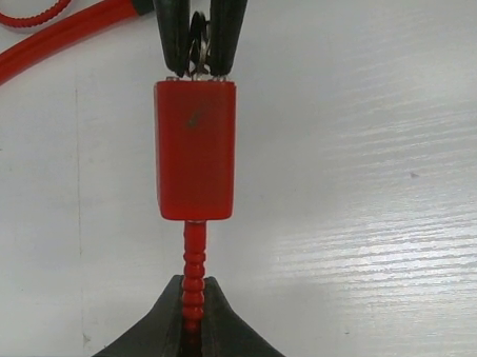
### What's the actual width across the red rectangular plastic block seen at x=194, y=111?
1.7 centimeters

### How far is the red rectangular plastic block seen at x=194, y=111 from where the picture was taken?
8.6 centimeters

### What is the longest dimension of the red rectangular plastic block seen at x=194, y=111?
2.9 centimeters

